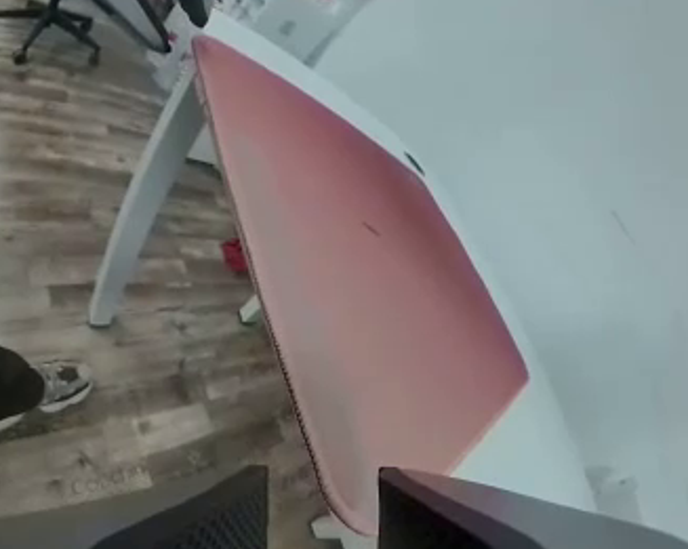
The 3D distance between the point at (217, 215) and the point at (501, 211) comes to 1093 mm.
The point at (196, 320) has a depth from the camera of 957 mm.
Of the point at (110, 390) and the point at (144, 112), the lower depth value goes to the point at (110, 390).
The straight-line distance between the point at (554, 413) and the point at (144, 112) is 1874 mm.
